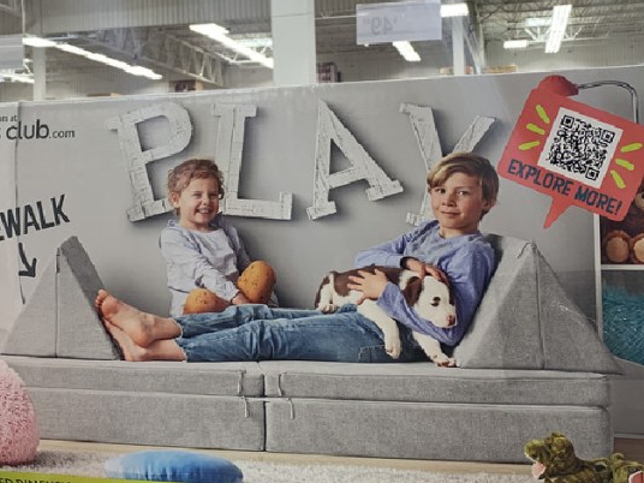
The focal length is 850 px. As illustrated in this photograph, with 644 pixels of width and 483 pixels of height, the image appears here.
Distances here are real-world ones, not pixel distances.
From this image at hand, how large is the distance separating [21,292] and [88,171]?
0.49 ft

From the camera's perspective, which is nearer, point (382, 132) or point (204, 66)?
point (382, 132)

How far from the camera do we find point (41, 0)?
11020 millimetres

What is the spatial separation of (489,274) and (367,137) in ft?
0.55

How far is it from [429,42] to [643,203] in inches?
252

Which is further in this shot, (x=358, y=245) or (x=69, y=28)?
(x=69, y=28)

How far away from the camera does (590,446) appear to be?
0.76 meters

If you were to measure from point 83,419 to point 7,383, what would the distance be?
3.8 inches

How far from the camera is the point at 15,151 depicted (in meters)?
0.89

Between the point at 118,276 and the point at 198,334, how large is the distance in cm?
11

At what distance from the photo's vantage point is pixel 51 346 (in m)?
0.88

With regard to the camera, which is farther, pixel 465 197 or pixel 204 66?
pixel 204 66

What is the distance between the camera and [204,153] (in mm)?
828

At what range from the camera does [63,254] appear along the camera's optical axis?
2.87 ft

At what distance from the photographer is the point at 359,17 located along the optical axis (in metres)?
6.49

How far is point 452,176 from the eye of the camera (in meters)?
0.77

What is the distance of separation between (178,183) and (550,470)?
17.3 inches

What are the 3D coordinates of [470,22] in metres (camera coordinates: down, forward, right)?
(-2.73, 10.79, 1.84)

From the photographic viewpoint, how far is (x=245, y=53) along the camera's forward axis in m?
11.5

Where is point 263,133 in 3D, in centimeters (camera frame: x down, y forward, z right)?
(-10, 82, -6)

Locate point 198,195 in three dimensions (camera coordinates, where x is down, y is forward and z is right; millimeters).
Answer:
(-45, 824, -120)
